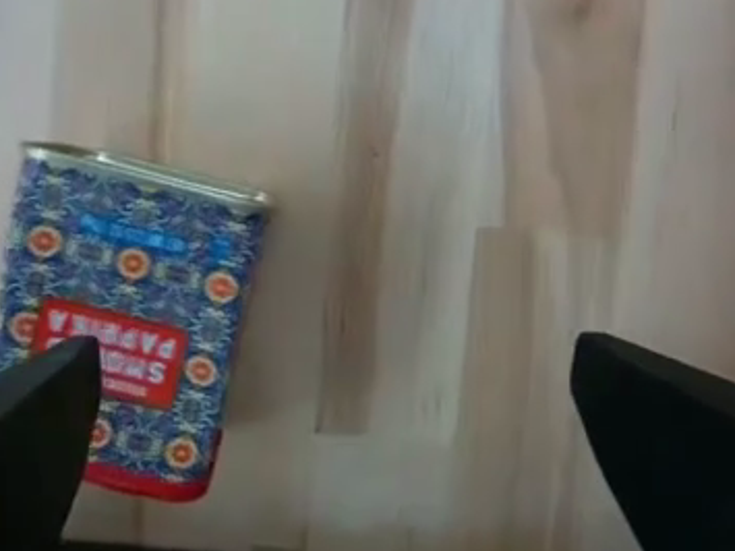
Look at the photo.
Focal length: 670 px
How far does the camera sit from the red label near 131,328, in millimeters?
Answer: ~159 millimeters
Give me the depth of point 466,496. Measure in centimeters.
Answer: ~22.2 centimeters
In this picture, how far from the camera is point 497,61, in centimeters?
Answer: ~19.7 centimeters
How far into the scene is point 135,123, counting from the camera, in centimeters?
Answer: ~19.2 centimeters
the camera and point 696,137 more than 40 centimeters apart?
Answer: nope
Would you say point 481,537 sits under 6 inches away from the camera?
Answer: nope
